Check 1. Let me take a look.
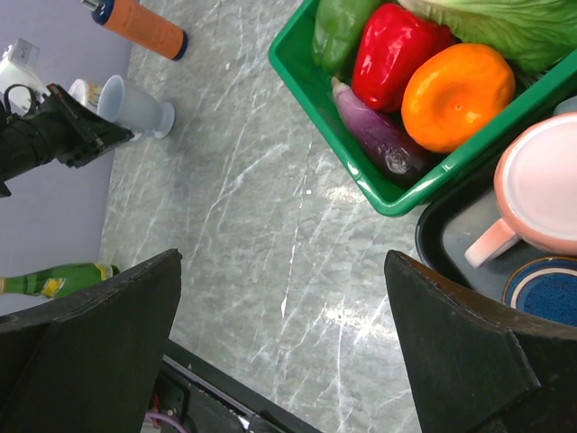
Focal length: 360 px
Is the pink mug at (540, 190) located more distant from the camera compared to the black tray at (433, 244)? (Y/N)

N

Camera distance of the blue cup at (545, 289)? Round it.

8 inches

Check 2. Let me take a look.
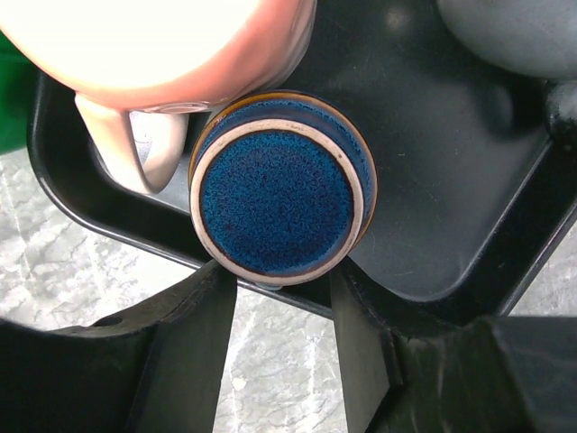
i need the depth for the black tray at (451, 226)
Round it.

7 inches

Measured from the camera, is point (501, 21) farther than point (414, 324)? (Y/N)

Y

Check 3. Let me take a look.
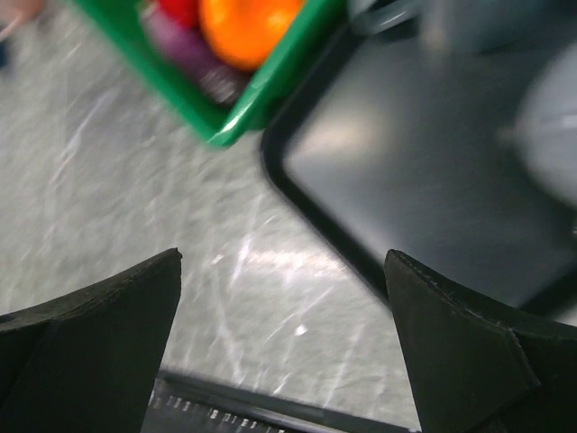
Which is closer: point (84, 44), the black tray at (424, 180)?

the black tray at (424, 180)

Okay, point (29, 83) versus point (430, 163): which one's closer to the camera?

point (430, 163)

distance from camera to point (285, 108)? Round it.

11 inches

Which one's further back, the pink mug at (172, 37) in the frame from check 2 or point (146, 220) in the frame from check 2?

point (146, 220) in the frame from check 2

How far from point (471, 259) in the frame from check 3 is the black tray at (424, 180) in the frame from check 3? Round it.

3 inches

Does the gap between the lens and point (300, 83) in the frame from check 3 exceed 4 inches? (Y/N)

Y

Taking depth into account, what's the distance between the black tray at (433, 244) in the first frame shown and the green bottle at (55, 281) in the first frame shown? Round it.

24 inches

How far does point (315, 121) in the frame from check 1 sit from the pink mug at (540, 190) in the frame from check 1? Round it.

8 inches

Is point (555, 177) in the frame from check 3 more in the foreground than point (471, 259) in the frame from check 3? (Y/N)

Y

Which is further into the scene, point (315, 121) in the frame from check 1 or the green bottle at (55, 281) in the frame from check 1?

the green bottle at (55, 281) in the frame from check 1

